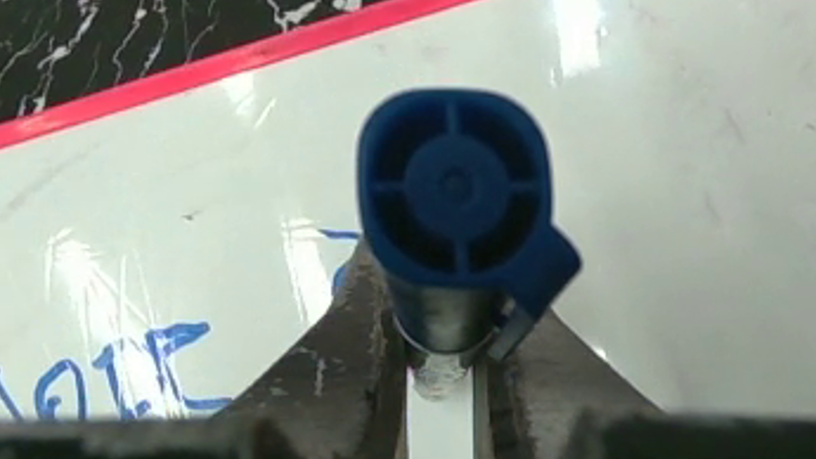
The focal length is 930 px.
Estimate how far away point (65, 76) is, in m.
0.538
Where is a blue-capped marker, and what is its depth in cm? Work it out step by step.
Pixel: (457, 195)
Edges: (377, 257), (550, 194)
Span in the image = sqrt((550 - 377)**2 + (257 - 194)**2) = 184 px
True span ~ 1.2 cm
Distance = focal length * true span / span in the image = 930 * 1.2 / 184 = 6.1 cm
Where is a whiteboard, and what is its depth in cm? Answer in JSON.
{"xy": [788, 86], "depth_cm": 19.7}
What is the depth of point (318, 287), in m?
0.227
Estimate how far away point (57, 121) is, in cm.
23.8
